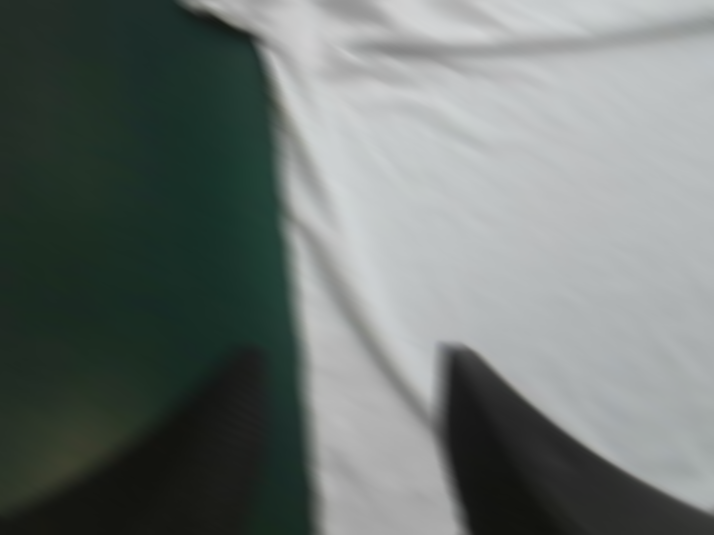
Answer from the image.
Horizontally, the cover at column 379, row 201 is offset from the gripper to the right.
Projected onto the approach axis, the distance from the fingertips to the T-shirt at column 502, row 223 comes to 25.4 centimetres.
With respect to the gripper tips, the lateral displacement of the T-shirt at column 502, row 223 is 10.3 centimetres to the right.
